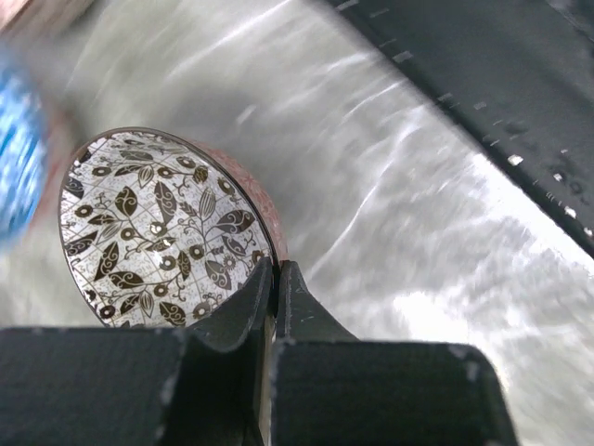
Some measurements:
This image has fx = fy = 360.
### Estimate, in the real 3D scene, the distance from the spot at (343,291) to the spot at (532,234). Answer in centimeters.
11 cm

### Estimate, in the real 3D scene, the distance from the spot at (406,336) to the spot at (457,249). Answer in centimeters.
6 cm

### Estimate, in the real 3D scene, the distance from the spot at (248,426) to the spot at (32,282). Answer in centimeters.
28 cm

### From where the camera sits, does the spot at (248,426) lie nearer than the spot at (457,249)? Return a boolean.
true

### Which of the spot at (406,336) and the spot at (133,305) is the camera farther from?
the spot at (406,336)

